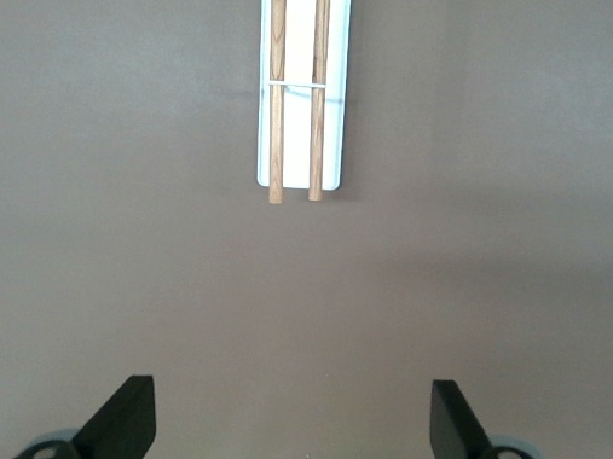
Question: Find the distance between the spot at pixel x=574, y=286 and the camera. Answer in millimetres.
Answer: 608 mm

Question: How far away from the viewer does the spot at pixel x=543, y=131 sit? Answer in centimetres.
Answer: 57.1 cm

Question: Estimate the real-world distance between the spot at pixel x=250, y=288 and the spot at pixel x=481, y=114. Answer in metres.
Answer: 0.377 m

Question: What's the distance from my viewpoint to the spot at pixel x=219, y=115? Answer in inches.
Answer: 23.7 in

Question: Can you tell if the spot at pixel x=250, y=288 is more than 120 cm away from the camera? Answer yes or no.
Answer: no

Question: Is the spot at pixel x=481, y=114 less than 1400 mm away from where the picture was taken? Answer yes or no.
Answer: yes

